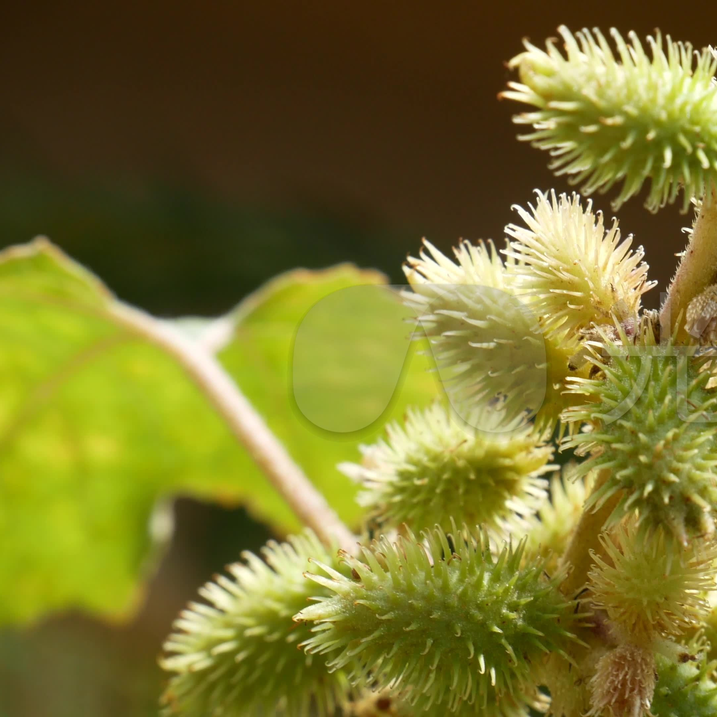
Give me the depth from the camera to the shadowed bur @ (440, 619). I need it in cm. About 10.5cm from the camera.
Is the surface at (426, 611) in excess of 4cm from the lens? yes
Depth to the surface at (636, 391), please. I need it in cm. About 10.1cm from the camera.
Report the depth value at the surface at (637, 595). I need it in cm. The depth is 10.5cm.
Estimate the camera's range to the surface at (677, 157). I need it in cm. The depth is 9.7cm.
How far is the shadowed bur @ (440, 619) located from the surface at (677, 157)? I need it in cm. Approximately 3.5cm.
